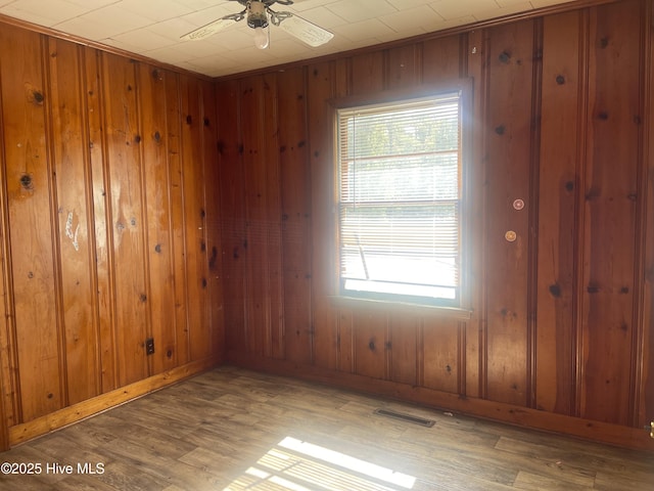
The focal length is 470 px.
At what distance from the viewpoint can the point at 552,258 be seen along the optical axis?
295cm

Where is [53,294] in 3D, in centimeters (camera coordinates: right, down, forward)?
(-181, 32, 312)

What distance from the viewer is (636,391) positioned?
2758mm

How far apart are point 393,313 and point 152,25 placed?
8.38 ft

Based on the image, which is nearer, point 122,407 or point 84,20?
point 84,20

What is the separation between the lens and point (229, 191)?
14.1ft

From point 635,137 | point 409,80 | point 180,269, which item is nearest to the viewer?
point 635,137

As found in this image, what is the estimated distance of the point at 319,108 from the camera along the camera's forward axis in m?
3.76

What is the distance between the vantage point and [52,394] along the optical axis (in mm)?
3121

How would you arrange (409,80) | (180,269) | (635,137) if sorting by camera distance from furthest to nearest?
1. (180,269)
2. (409,80)
3. (635,137)

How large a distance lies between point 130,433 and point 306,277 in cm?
171

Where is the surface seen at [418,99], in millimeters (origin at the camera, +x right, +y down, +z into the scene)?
(647, -1029, 3324)

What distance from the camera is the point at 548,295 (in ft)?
9.75

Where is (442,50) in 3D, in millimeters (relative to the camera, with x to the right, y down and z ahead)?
(794, -1333, 3221)

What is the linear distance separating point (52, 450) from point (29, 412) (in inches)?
12.6

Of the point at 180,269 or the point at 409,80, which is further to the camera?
the point at 180,269

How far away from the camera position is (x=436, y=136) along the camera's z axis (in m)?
3.27

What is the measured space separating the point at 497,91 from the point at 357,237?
4.68ft

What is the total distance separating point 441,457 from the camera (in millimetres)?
2725

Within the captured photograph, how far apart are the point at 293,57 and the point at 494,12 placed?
152 centimetres

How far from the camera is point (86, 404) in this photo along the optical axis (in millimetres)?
3312

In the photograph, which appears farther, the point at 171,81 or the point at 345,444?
the point at 171,81

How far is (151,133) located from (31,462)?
2402 mm
